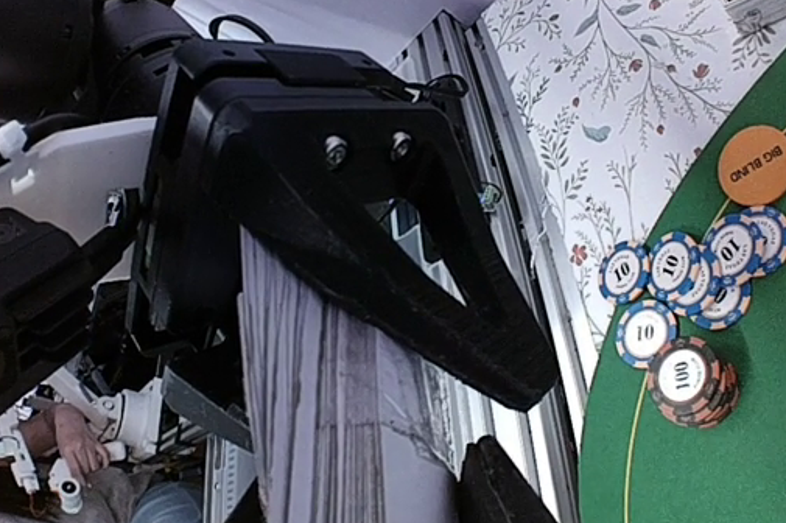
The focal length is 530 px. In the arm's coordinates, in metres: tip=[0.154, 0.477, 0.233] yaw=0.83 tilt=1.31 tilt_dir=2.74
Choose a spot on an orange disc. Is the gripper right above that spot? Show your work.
Orange disc: at (758, 156)
Where the gripper would land: (729, 468)
Gap right in the picture ≈ 0.077 m
Gap up in the picture ≈ 0.149 m
Picture right, in the arm's axes = (cos(yaw), sin(yaw)) = (cos(0.83), sin(0.83)) = (0.675, 0.738)
Picture up, in the arm's axes = (-sin(yaw), cos(yaw)) = (-0.738, 0.675)
Move = gap right × picture right + gap up × picture up = 0.077 × (0.675, 0.738) + 0.149 × (-0.738, 0.675) = (-0.058, 0.157) m
Target = tip + move = (0.154, 0.477) + (-0.058, 0.157) = (0.096, 0.634) m
Length of the move = √((-0.058)² + 0.157²) = 0.167 m
Lined up (within 0.02 m)? 0.167 ≥ 0.02, so no
